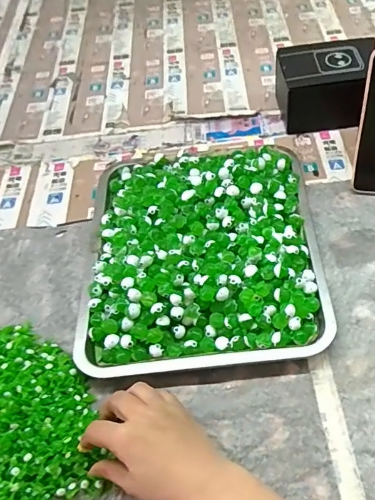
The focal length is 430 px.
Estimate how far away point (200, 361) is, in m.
0.472
